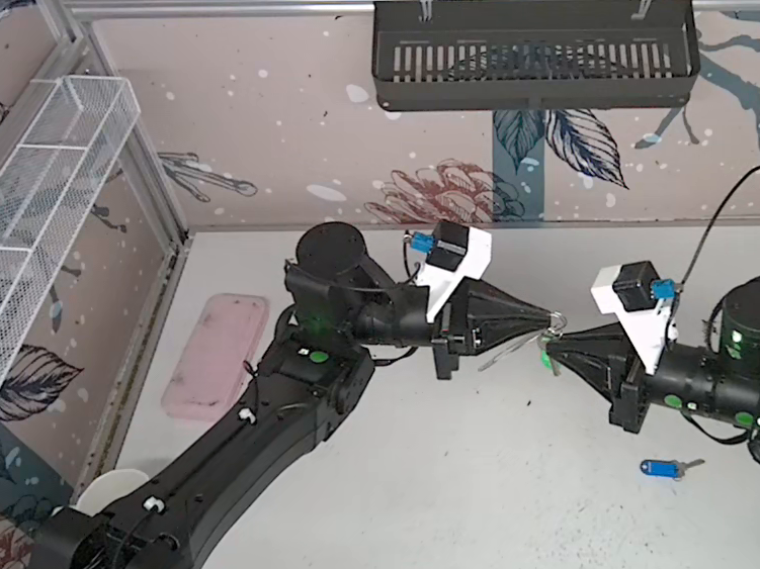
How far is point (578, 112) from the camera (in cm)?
114.5
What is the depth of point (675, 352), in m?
0.63
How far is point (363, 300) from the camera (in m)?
0.63
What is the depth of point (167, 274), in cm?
126.4
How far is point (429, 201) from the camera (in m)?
1.27
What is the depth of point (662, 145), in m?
1.19
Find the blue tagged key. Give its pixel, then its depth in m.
(671, 470), 0.950 m
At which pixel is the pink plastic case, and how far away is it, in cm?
(213, 363), 107.0 cm
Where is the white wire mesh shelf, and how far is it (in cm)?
(14, 243), 80.4 cm
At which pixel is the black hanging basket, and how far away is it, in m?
(540, 55), 1.088 m
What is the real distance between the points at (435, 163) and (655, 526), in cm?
65.6
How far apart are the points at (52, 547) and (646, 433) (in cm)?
45.3
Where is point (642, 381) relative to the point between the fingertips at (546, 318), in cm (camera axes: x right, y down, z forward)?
7.4, 5.0, -6.0
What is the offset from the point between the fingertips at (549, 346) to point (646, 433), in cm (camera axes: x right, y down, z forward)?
8.2, 7.4, -4.1
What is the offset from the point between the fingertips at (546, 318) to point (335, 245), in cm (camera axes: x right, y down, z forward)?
-18.0, -6.4, -6.3
